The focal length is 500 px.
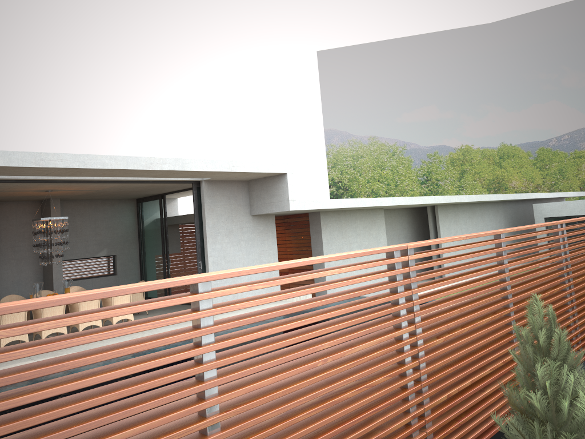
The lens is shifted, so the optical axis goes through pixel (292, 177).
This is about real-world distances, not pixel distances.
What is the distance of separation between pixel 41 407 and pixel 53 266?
12812mm

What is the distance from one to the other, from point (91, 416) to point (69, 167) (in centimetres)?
727

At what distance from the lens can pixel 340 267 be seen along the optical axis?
3371 mm

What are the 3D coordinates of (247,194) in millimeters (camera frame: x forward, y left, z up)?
(13314, 1198, -447)

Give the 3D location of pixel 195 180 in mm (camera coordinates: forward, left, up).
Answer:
(12391, 2377, -94)

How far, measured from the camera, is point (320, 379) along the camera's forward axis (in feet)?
9.88

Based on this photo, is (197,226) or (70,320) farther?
(197,226)

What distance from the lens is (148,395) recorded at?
7.71ft

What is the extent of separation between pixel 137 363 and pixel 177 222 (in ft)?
45.3

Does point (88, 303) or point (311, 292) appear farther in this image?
point (88, 303)

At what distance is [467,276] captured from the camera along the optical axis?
4.45m

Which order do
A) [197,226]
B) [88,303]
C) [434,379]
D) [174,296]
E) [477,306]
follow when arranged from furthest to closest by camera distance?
1. [197,226]
2. [88,303]
3. [477,306]
4. [434,379]
5. [174,296]

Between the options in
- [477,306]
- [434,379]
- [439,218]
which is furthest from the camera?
[439,218]

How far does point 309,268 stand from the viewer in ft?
52.0

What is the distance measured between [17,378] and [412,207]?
20683mm

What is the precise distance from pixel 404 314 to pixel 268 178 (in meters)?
9.21

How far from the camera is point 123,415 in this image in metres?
2.16

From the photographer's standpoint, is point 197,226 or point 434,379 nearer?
point 434,379

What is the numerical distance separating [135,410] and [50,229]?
12.9 m

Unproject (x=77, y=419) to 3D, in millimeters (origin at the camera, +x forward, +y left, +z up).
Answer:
(2096, 891, -1007)

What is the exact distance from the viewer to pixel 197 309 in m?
2.54

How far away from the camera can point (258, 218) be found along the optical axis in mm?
13487

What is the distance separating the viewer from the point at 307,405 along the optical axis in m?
3.01
